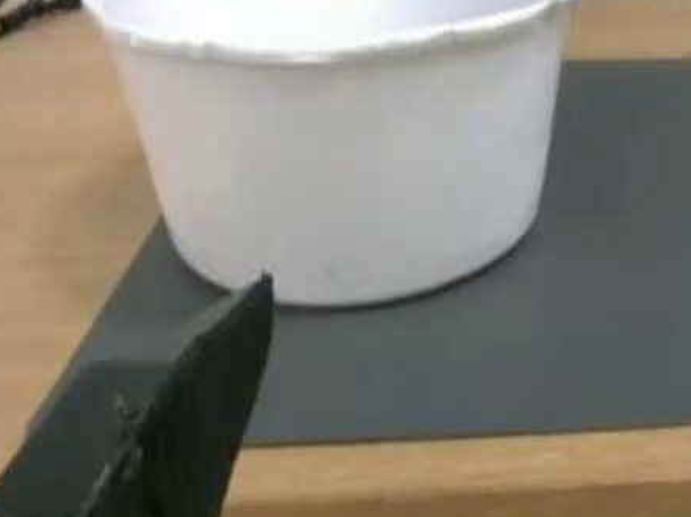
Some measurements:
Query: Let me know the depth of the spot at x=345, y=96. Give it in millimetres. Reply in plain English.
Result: The distance between the camera and the spot at x=345, y=96 comes out to 299 mm.
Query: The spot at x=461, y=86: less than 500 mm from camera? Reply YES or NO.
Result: YES
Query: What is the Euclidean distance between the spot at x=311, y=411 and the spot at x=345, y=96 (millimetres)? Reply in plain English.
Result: The distance from the spot at x=311, y=411 to the spot at x=345, y=96 is 92 mm.
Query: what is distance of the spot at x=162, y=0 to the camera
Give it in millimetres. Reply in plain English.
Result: From where the picture was taken, the spot at x=162, y=0 is about 437 mm away.
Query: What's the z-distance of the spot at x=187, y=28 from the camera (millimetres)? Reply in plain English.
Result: In this image, the depth of the spot at x=187, y=28 is roughly 449 mm.
